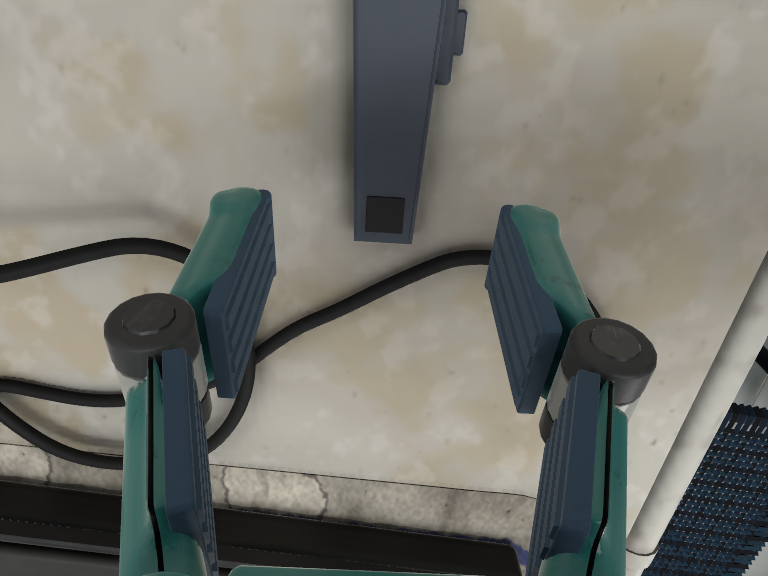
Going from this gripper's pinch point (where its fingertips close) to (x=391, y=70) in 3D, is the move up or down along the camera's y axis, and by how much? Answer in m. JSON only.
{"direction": "up", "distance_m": 0.057}

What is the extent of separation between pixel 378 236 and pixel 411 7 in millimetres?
68

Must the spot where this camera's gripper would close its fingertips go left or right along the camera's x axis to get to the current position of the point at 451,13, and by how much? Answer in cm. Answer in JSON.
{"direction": "right", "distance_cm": 1.9}

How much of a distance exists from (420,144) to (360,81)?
2.5 centimetres

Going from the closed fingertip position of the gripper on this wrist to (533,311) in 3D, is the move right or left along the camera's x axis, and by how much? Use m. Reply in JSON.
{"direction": "right", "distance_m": 0.029}

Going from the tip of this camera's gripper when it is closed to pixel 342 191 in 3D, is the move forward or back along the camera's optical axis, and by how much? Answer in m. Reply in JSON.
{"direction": "forward", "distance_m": 0.057}

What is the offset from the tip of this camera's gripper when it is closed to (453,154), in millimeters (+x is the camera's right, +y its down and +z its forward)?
(22, -38, 51)

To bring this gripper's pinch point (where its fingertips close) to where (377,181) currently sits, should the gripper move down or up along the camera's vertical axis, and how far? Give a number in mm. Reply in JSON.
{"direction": "up", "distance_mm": 28}

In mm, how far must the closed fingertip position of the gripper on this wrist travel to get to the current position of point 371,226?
54

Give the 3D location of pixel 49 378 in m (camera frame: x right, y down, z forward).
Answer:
(-0.131, 0.036, 0.231)

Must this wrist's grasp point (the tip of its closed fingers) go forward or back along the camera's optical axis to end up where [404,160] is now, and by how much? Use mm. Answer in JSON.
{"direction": "forward", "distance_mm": 42}

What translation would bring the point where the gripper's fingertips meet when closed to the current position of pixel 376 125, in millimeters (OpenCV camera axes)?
(-2, -43, 37)

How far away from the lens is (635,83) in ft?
0.58

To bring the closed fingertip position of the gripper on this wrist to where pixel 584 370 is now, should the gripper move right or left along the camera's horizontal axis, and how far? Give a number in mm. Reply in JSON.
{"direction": "right", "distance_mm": 34}

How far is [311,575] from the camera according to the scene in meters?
0.06

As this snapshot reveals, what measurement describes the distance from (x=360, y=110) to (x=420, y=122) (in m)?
0.02

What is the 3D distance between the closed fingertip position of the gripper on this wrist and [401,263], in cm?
7.0

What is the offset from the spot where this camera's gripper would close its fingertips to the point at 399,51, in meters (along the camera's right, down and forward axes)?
(0.005, -0.061, 0.026)

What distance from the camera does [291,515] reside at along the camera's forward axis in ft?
0.87

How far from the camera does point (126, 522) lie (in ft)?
0.27
